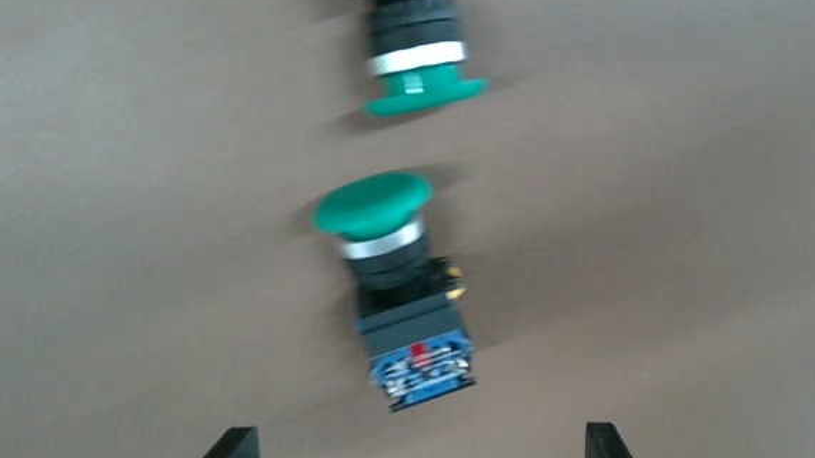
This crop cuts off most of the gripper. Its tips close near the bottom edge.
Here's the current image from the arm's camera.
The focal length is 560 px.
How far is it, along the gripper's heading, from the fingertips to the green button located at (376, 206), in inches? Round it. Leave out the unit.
1
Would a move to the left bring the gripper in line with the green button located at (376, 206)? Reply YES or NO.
YES
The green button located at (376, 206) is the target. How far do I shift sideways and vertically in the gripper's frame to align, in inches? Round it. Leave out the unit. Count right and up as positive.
(-1, 3)
